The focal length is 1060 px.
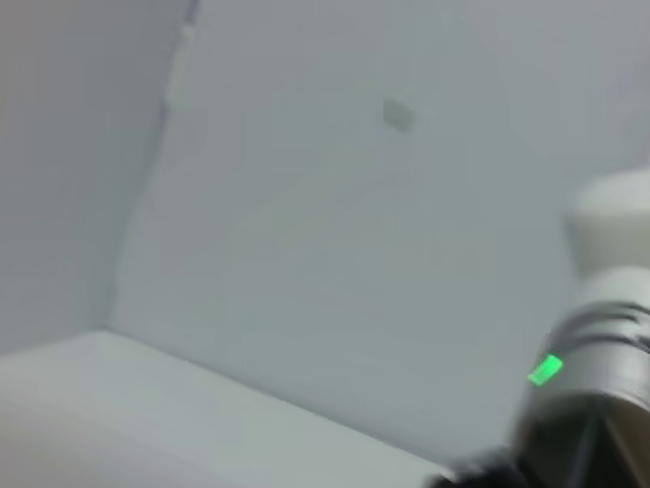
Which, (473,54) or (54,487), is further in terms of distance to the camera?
(473,54)

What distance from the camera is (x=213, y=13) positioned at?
937 mm

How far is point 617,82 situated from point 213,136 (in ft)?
1.120

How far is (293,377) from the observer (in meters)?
0.936

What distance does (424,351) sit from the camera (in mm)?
908

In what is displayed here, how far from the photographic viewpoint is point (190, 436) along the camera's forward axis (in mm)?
768

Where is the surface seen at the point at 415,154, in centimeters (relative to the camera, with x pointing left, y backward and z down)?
(-7.6, -90.1, -7.6)

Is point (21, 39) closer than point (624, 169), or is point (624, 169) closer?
point (21, 39)

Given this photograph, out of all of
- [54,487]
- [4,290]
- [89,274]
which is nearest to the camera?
[54,487]

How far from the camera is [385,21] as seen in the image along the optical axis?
903 millimetres

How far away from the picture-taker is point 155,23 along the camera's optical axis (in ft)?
2.892

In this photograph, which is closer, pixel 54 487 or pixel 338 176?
pixel 54 487

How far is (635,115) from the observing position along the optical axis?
86.1cm

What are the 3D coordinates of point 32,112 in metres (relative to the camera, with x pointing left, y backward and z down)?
(0.206, -0.738, -0.093)

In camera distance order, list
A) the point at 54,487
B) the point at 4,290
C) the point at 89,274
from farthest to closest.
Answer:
the point at 89,274, the point at 4,290, the point at 54,487

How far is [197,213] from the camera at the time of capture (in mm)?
950

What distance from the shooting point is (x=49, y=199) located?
802 millimetres

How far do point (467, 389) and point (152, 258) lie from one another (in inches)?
11.97

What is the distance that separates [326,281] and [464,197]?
0.138 meters

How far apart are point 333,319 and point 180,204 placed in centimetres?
17.4

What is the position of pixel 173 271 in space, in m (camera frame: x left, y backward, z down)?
(0.138, -0.958, 0.025)

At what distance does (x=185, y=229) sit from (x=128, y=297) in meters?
0.085

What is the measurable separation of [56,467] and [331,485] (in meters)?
0.213
